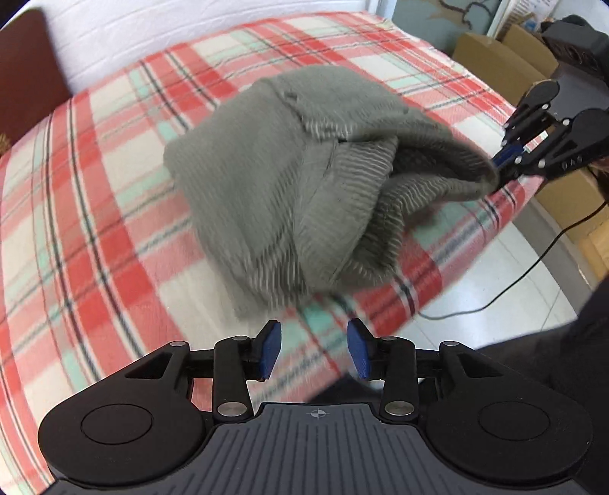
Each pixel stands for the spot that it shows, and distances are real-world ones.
**What distance is there between the spot at pixel (101, 420) and the spot at pixel (99, 241)?**
9.7 inches

**What's the distance to the spot at pixel (99, 241) from the camera position?**
8.8 inches

**Checking: how far is the spot at pixel (404, 197) from my camera right now?**
7.6 inches

**Say how far the spot at pixel (521, 397) is from the spot at pixel (150, 185).**
12.7 inches

**How far into the scene is the spot at pixel (101, 420), counting from the camera?**
1.8 inches

**Depth of the spot at pixel (150, 185) from the viewer?**
10.1 inches

**Tell me the distance from the viewpoint to the spot at pixel (521, 397).**
2.1 inches

**Tell me which of the spot at pixel (390, 135) and the spot at pixel (388, 387) sits nearer to the lens.**
the spot at pixel (388, 387)

